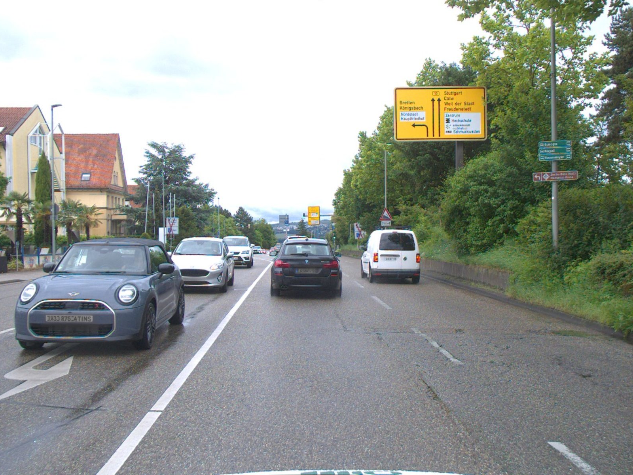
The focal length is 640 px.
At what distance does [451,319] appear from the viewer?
38.5 ft

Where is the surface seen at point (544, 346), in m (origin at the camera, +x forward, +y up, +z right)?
(8.89, -1.45, 3.17)

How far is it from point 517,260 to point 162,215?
66907 mm

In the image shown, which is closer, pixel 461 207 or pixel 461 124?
pixel 461 207

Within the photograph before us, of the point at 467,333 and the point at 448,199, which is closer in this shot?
the point at 467,333

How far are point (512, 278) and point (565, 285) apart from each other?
10.1ft

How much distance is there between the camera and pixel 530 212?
701 inches

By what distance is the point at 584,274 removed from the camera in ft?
43.5

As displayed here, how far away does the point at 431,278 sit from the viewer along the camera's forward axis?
23.3 meters

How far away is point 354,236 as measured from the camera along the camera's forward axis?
7146 centimetres

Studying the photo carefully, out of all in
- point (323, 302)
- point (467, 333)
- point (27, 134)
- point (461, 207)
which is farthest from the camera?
point (27, 134)

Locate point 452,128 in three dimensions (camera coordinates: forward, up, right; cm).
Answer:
(2481, 402, 528)

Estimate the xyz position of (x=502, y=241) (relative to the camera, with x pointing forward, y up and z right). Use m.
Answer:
(21.39, -0.11, 6.23)

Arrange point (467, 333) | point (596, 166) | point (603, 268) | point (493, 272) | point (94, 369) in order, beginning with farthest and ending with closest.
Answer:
point (596, 166) → point (493, 272) → point (603, 268) → point (467, 333) → point (94, 369)

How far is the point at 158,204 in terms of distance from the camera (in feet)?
257

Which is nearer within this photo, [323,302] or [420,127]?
[323,302]

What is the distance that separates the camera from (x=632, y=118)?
15.5m

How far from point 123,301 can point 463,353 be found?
4474 millimetres

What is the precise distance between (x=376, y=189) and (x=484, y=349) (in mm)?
42438

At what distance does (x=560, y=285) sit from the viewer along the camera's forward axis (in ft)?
46.4

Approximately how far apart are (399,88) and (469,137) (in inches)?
129

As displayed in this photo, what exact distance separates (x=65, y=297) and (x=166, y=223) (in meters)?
59.2

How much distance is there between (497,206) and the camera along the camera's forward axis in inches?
808
